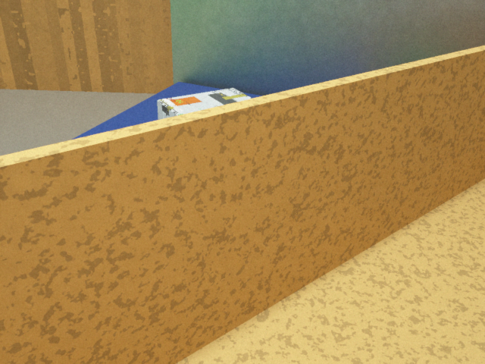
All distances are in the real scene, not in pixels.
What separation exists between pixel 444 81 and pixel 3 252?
9.35 inches

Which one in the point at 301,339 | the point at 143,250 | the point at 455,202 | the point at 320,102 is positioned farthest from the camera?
the point at 455,202

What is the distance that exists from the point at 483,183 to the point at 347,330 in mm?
219

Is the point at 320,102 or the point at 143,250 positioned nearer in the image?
the point at 143,250

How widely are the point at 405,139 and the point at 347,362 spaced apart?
0.415 feet

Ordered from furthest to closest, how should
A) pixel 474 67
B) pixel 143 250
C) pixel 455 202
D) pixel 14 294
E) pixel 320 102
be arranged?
pixel 455 202 > pixel 474 67 > pixel 320 102 > pixel 143 250 > pixel 14 294

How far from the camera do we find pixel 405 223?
0.300 meters

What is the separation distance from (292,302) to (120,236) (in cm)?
12.1

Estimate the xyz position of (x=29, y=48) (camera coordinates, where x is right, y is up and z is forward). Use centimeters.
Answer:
(-151.3, 95.2, 306.8)

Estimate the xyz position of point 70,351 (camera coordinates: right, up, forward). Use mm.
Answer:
(-62, -61, 155)

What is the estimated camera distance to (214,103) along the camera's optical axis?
30.2 cm

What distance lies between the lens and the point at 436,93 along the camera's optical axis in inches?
9.83

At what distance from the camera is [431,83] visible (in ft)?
0.790

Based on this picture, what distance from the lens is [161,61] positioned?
10.320 ft

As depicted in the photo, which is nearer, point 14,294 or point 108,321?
point 14,294

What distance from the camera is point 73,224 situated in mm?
134

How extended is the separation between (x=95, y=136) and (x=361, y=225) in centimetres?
17.6

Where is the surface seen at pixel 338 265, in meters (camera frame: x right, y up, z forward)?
(0.058, -0.051, 0.262)

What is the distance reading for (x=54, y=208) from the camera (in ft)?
0.420

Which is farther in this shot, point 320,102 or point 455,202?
point 455,202

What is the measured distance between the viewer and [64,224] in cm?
13.2

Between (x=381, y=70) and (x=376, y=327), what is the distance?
131mm

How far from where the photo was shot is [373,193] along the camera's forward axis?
0.252 metres
